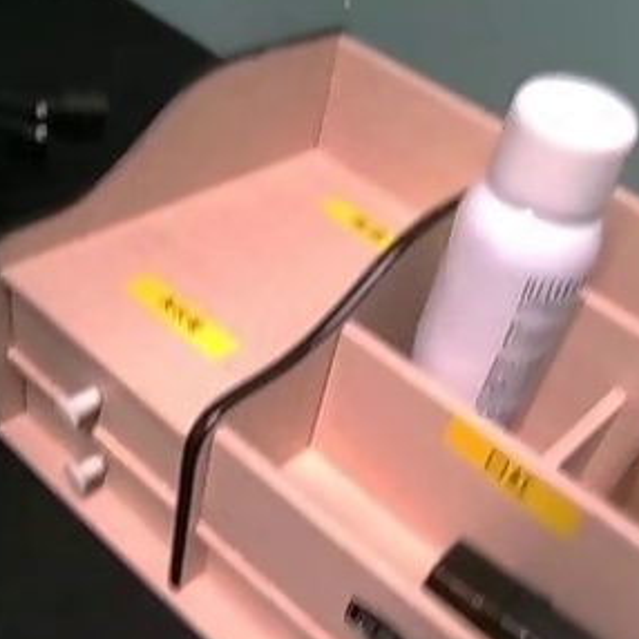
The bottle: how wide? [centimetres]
4.1
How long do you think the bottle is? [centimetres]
9.9
